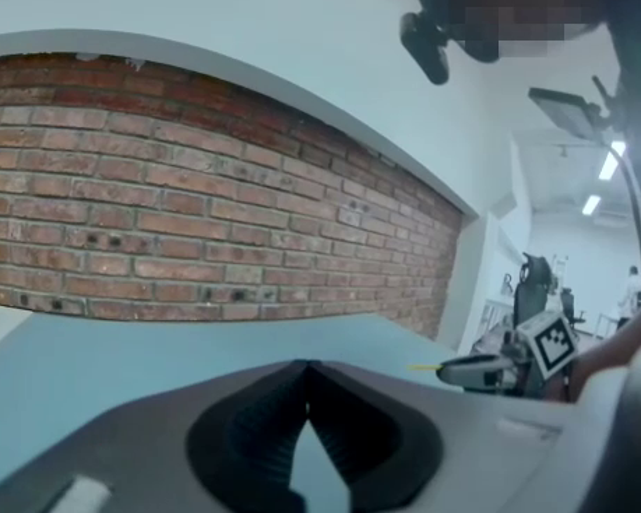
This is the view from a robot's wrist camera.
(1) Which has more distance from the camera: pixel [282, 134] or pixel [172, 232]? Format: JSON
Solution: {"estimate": "pixel [282, 134]"}
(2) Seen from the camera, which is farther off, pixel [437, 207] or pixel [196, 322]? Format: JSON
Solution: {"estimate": "pixel [437, 207]"}
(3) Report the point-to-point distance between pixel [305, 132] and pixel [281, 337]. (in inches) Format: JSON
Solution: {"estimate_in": 24.7}
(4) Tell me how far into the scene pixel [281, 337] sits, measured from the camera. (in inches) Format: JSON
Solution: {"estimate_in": 22.0}
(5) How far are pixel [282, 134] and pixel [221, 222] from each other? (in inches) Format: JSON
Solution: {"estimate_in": 12.6}
